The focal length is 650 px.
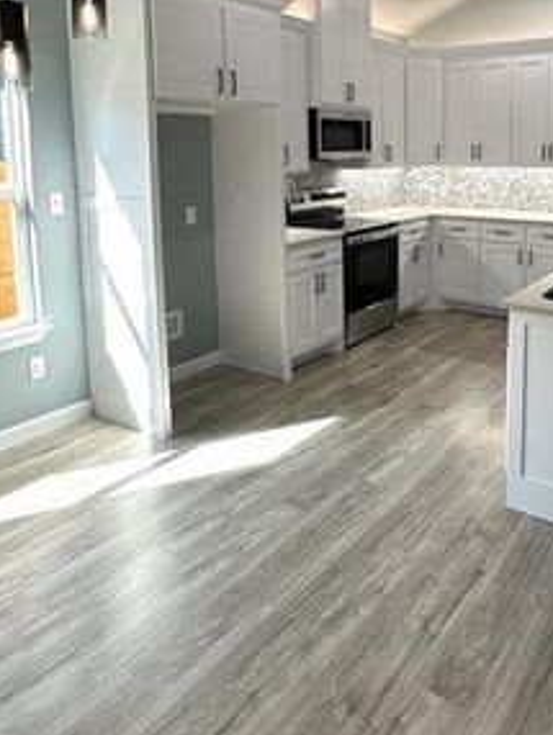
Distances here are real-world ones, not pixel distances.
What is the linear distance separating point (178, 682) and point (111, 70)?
2.80 metres

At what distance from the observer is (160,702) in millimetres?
2251

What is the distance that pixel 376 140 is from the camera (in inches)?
218

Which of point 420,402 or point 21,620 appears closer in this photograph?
point 21,620

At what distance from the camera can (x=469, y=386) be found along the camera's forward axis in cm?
431

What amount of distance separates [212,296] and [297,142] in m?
1.30

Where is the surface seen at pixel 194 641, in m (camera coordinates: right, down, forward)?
(-0.24, 0.85, 2.46)

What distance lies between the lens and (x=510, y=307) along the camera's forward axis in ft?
8.53

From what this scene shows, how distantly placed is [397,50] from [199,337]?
3223 millimetres

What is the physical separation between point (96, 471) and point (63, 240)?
132 cm

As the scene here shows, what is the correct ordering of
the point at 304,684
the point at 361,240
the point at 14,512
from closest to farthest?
the point at 304,684 < the point at 14,512 < the point at 361,240

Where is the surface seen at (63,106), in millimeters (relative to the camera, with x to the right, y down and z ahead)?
(-1218, -1502, 3655)

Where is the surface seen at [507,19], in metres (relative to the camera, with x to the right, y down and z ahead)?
(2.18, -3.27, 5.36)

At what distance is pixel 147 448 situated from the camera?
383 centimetres

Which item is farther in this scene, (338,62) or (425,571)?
(338,62)

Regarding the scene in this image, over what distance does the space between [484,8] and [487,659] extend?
5.55 m

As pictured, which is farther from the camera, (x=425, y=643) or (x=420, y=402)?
(x=420, y=402)

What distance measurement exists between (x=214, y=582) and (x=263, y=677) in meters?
0.50

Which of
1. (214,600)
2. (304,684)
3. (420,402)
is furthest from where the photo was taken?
(420,402)

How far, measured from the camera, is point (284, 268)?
436 cm

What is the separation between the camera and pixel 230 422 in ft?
13.4

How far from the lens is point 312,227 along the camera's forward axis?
4806mm

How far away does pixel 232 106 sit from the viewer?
4.02 meters
